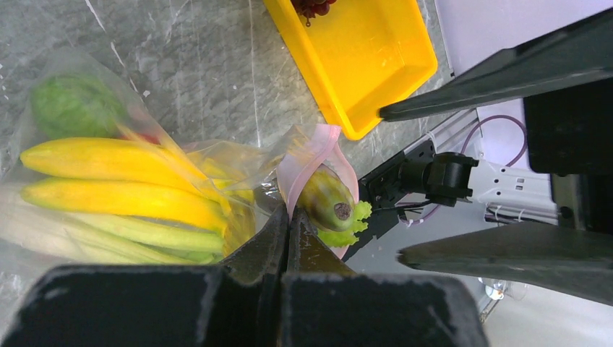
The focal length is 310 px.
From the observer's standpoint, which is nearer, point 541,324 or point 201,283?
point 201,283

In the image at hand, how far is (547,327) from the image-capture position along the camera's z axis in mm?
1004

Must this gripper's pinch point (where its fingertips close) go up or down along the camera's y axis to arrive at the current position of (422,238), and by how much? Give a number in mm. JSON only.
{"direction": "down", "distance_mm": 118}

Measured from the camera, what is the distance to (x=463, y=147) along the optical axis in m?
0.73

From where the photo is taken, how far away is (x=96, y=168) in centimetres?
25.2

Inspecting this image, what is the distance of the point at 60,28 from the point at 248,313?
41.0 cm

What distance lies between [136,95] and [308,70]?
231mm

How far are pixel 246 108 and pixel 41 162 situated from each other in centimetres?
24.7

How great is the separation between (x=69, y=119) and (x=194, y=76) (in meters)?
0.15

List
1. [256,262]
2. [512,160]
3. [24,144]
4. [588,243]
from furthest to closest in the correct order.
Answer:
[512,160] > [24,144] > [588,243] > [256,262]

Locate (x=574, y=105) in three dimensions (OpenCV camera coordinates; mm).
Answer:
(111, -29, 127)

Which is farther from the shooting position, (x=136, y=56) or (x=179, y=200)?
(x=136, y=56)

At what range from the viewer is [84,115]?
0.31 m

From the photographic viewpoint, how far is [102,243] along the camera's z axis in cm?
28.6

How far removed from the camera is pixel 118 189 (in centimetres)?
25.7

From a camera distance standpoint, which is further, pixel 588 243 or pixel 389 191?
pixel 389 191

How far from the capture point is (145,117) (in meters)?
0.37

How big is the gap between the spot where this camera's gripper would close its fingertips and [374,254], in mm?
483

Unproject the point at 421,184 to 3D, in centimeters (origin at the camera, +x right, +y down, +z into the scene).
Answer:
(20.6, 1.6, 55.7)

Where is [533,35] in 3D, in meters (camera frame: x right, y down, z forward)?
(0.432, -0.266, 0.583)

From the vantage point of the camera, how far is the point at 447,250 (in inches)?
4.77

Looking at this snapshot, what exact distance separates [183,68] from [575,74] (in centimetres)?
39.3

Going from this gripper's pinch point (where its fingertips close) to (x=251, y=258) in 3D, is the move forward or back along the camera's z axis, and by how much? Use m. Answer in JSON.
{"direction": "back", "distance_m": 0.064}

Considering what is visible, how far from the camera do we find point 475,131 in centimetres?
75.5

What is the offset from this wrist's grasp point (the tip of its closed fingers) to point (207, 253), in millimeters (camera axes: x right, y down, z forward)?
(-83, 53, 133)

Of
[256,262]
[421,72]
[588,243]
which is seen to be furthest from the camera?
[421,72]

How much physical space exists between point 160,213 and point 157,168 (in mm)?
40
